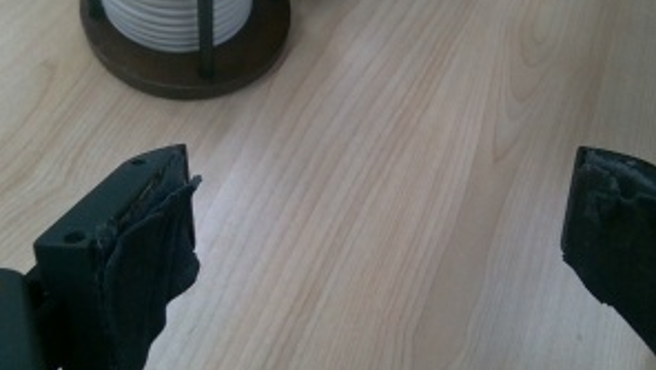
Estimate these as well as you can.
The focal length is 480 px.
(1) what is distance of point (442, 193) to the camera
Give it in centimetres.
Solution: 24.3
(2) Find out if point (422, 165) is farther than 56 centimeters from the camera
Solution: no
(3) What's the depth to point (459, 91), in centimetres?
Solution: 27.3
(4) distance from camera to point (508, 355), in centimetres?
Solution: 21.5
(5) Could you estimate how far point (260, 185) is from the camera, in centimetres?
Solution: 22.7
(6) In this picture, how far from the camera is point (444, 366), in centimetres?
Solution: 20.8
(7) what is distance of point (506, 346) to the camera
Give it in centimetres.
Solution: 21.7
